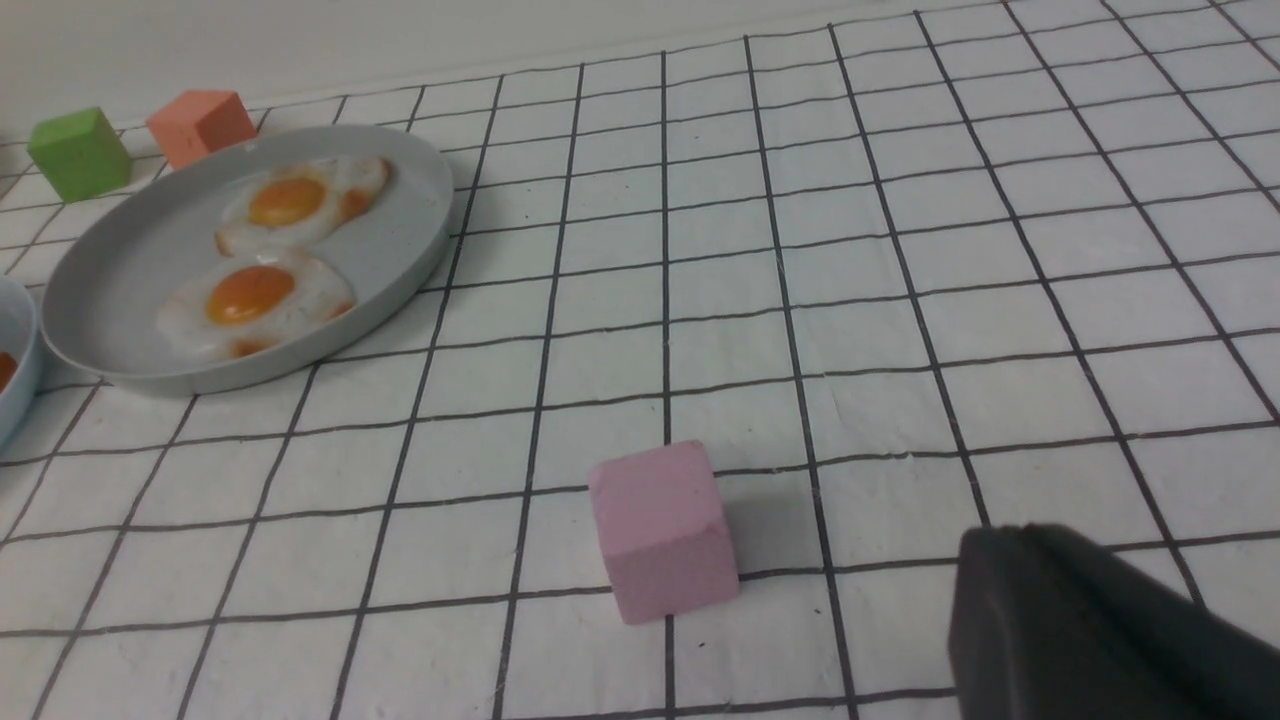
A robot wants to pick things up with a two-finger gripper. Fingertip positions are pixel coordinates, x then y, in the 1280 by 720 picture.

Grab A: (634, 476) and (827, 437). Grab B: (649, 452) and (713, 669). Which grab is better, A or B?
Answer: B

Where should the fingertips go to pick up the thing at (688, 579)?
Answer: [[573, 574], [760, 528]]

